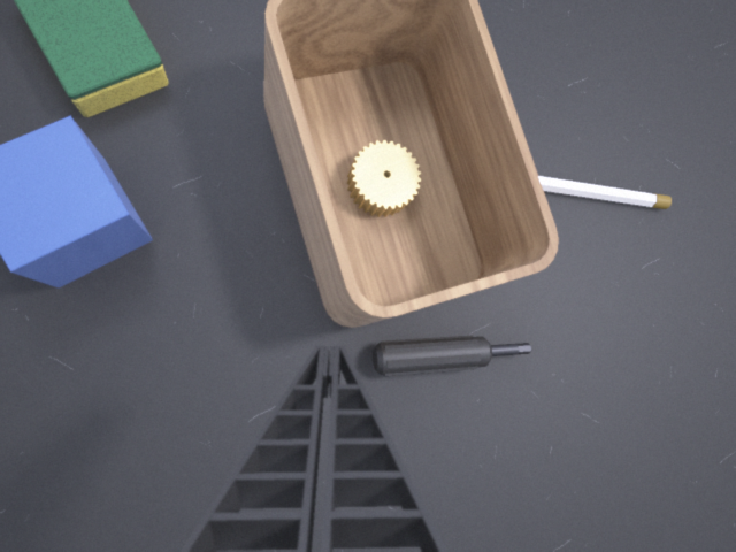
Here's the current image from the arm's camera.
Q: Report the point-to-point distance between the bin at (x=422, y=106) and the gear at (x=383, y=178).
A: 78 millimeters
Q: What's the z-distance of the screwdriver at (x=438, y=354) from the camera?
A: 318 millimeters
Q: Between the surface at (x=73, y=520) and the screwdriver at (x=438, y=354), how far is it?
A: 233 millimeters
Q: How far into the scene is the surface at (x=94, y=474), counting from the camera?
A: 286 millimeters
Q: Say the depth of the bin at (x=422, y=106).
A: 364 millimeters
Q: Which one is more distant from the lens: the gear at (x=383, y=178) or the block at (x=62, y=207)?
A: the gear
